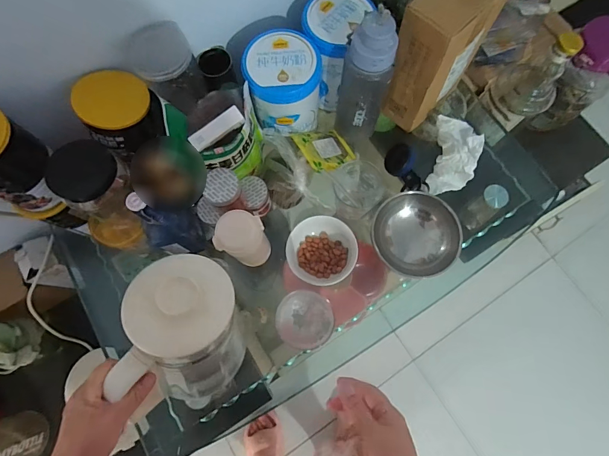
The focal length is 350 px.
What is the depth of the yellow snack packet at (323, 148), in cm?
68.8
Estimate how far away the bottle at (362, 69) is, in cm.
60.5
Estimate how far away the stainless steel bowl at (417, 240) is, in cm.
61.6
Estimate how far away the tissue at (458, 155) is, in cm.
69.9
